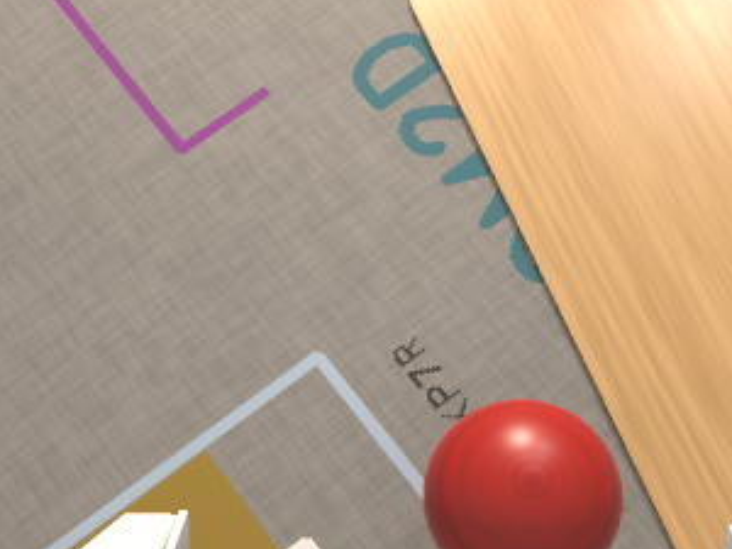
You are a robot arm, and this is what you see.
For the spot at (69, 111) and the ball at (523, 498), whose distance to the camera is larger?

the spot at (69, 111)

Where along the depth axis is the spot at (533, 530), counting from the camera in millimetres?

179 mm

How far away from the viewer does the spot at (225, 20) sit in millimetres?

279 mm

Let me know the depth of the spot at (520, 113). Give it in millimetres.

260 mm

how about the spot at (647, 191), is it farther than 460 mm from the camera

nope

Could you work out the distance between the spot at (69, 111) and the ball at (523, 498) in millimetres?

170 mm

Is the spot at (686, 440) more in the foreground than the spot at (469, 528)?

nope

